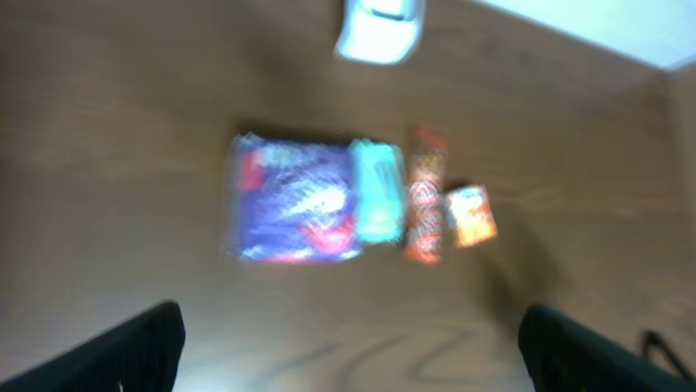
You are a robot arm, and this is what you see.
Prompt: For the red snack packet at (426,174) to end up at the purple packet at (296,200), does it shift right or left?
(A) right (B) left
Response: B

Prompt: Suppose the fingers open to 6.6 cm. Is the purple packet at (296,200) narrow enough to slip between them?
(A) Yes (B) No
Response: B

